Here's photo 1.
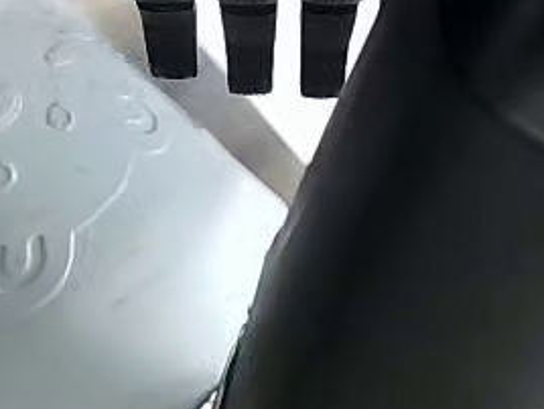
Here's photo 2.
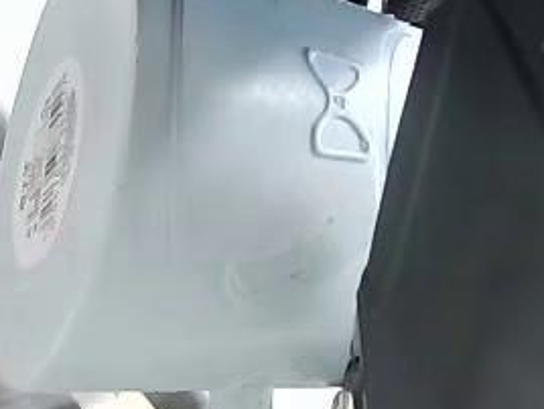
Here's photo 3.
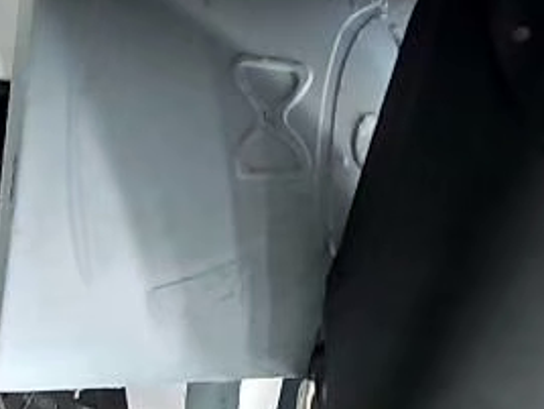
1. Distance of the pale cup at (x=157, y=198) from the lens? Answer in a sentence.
From the viewpoint of this photo, the pale cup at (x=157, y=198) is 7.9 centimetres away.
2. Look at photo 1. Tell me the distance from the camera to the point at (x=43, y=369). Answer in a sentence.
Relative to the camera, the point at (x=43, y=369) sits at a depth of 11.8 centimetres.
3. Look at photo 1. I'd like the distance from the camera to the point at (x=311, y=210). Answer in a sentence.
The distance from the camera to the point at (x=311, y=210) is 6.1 centimetres.
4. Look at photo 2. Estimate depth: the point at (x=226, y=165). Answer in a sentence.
The camera is separated from the point at (x=226, y=165) by 6.9 centimetres.
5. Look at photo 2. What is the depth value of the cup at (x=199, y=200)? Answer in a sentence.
The cup at (x=199, y=200) sits 6.9 centimetres from the camera.
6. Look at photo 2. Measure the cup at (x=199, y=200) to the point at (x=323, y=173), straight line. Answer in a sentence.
Measured point to point, the cup at (x=199, y=200) and the point at (x=323, y=173) are 1.5 centimetres apart.
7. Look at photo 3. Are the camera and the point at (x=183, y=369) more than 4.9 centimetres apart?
yes
